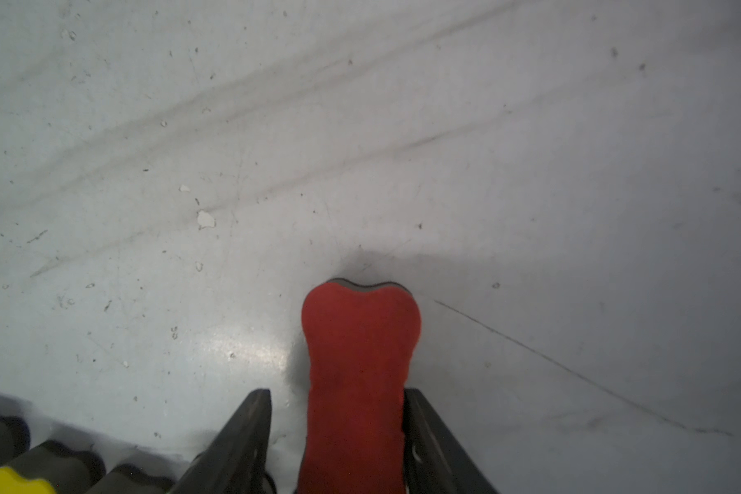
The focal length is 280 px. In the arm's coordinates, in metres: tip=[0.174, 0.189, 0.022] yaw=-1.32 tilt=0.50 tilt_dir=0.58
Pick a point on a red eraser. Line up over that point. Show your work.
Red eraser: at (359, 363)
Where the gripper would land: (337, 405)
Gap right in the picture ≈ 0.009 m
Gap up in the picture ≈ 0.018 m
Picture right, in the arm's axes = (cos(yaw), sin(yaw)) = (cos(-1.32), sin(-1.32)) = (0.248, -0.969)
Picture up, in the arm's axes = (-sin(yaw), cos(yaw)) = (0.969, 0.248)
Move = gap right × picture right + gap up × picture up = 0.009 × (0.248, -0.969) + 0.018 × (0.969, 0.248) = (0.020, -0.004) m
Target = tip + move = (0.174, 0.189) + (0.020, -0.004) = (0.194, 0.185) m
Length of the move = √(0.020² + (-0.004)²) = 0.02040 m
Already lined up (within 0.02 m)? 0.02040 ≥ 0.02, so no
